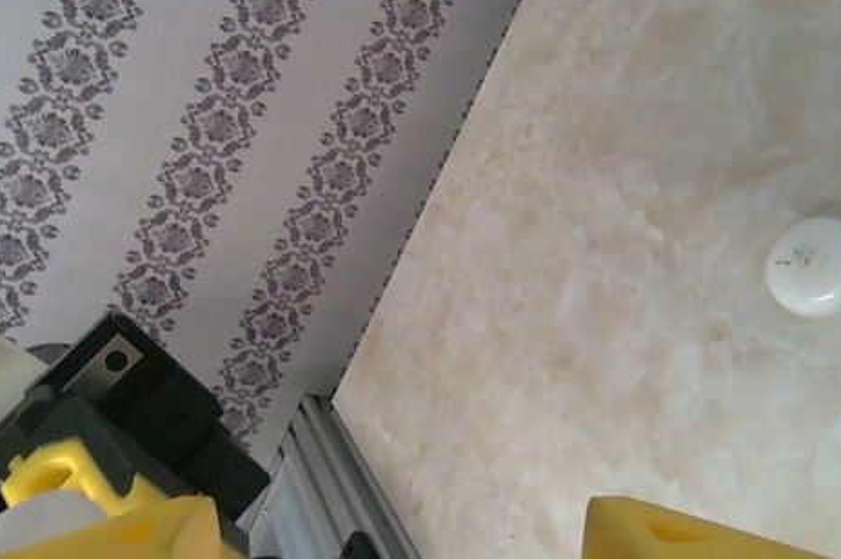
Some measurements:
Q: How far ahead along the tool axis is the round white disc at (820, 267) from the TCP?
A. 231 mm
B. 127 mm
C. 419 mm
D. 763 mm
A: A.
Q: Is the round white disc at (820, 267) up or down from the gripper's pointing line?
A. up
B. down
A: B.
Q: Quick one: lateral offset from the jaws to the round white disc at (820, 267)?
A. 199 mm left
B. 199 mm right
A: B.
